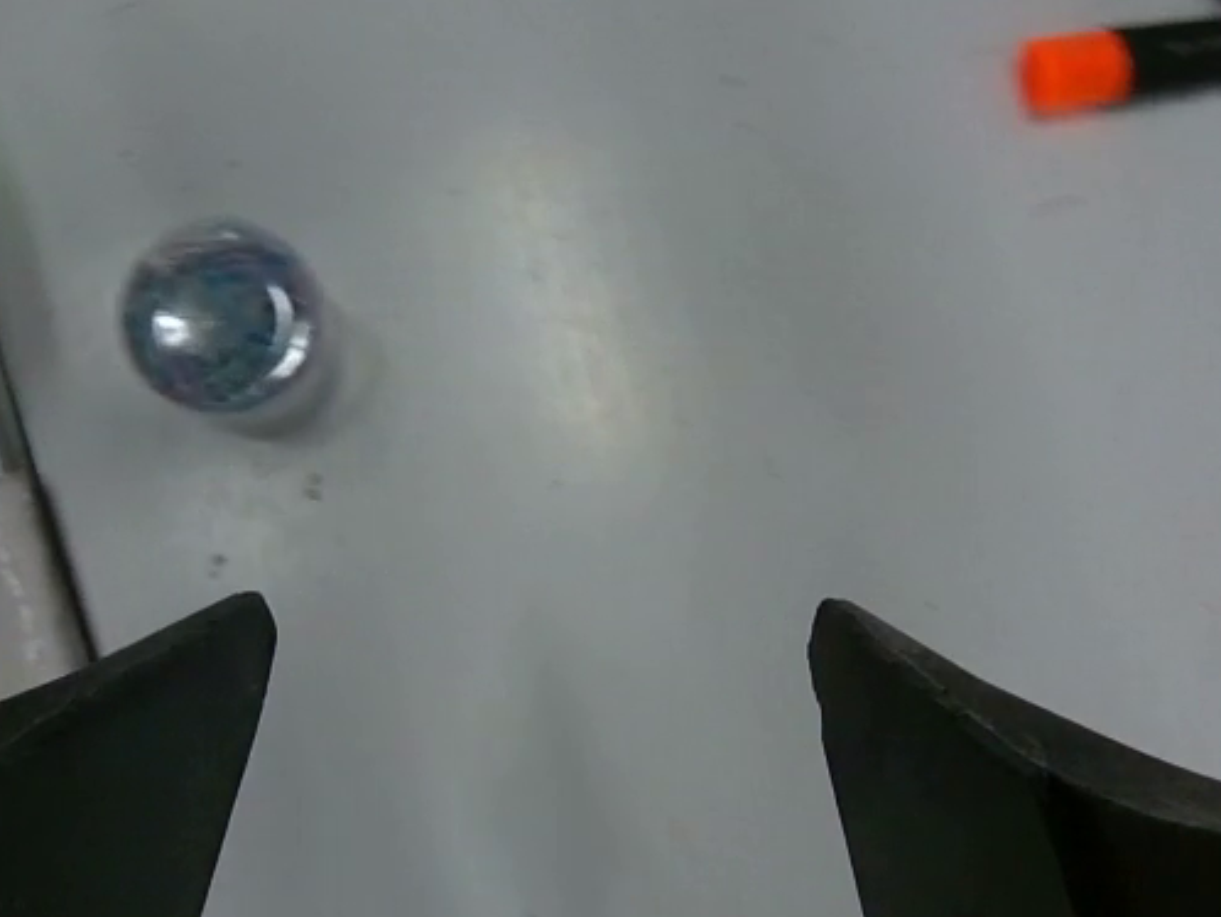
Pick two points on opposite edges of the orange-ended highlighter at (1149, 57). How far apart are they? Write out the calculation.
Actual size ≈ 2.4 cm
Edge pixels: (1145, 28), (1156, 94)
Size in pixels = √((1156 - 1145)² + (94 - 28)²) = 67 px
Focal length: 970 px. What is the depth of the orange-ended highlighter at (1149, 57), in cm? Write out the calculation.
Depth = focal length × actual size / size in pixels = 970 × 2.4 / 67 = 34.7 cm
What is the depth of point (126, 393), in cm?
32.7
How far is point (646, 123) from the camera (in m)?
0.35
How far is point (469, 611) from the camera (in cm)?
33.3
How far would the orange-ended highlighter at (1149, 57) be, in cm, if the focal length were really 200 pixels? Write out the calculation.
Depth = focal length × actual size / size in pixels = 200 × 2.4 / 67 = 7.2 cm
